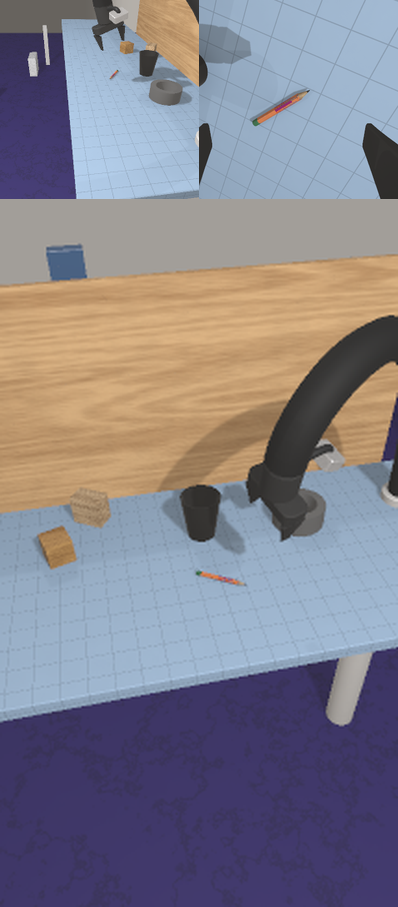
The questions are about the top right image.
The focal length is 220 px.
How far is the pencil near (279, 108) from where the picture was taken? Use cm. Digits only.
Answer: 30.1
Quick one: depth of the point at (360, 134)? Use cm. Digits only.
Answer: 29.8
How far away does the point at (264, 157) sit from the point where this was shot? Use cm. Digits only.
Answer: 35.3
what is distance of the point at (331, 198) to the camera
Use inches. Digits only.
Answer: 13.8
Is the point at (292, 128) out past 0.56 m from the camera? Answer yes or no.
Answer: no
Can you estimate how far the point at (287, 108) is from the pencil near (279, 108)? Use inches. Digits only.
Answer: 0.5
